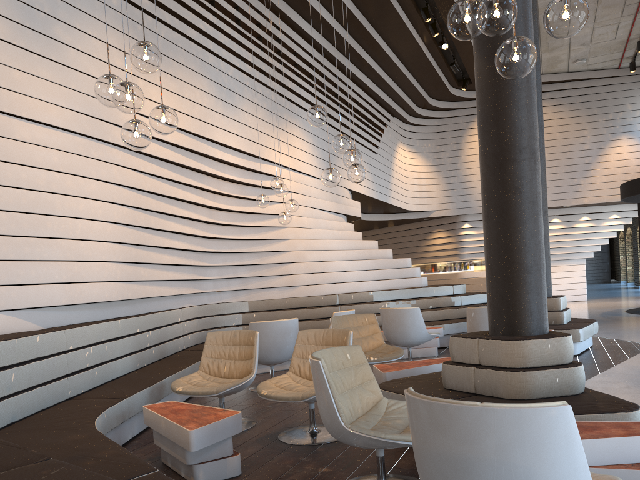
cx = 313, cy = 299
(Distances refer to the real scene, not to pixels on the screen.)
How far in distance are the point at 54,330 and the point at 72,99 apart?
1989mm

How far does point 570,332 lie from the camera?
6732mm

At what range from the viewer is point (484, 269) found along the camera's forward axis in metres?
16.5

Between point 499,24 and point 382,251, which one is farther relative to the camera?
point 382,251

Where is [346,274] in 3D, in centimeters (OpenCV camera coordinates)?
(54, -42, 897)

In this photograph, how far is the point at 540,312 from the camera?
352 centimetres

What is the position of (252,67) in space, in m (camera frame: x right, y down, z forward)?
(-0.84, -3.22, 7.63)

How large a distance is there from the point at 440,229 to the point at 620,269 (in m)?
15.9

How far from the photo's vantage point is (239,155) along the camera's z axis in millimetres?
7136

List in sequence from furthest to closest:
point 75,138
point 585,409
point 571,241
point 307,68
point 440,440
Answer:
point 571,241
point 307,68
point 75,138
point 585,409
point 440,440

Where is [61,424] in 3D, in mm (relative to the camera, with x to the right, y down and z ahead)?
(-1539, 763, 3364)

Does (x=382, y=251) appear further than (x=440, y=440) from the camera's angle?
Yes

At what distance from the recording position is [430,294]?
9322 mm

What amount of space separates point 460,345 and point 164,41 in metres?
4.45

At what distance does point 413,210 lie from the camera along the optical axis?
597 inches

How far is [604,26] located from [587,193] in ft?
14.3

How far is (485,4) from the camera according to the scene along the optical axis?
2.25 m

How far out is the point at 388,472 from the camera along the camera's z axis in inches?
128

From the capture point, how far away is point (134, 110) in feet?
9.83

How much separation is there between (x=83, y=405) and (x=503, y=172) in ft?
10.7

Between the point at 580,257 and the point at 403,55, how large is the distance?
8.54 m

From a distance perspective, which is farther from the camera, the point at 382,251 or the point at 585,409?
the point at 382,251

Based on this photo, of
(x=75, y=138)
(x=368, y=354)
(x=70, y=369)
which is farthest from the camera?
(x=368, y=354)
